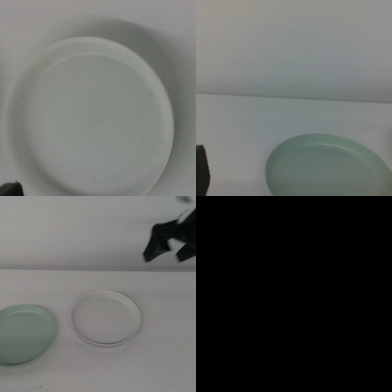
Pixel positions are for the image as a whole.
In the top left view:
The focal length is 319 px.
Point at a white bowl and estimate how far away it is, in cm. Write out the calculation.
Location: (93, 121)
Opposite edges: (59, 191), (130, 49)
Size in pixels = √((130 - 59)² + (191 - 49)²) = 159 px
Actual size ≈ 16.8 cm
Distance = focal length · actual size / size in pixels = 319 · 16.8 / 159 = 33.7 cm
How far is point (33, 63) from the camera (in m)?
0.35
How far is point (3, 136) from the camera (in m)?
0.35
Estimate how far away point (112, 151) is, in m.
0.33
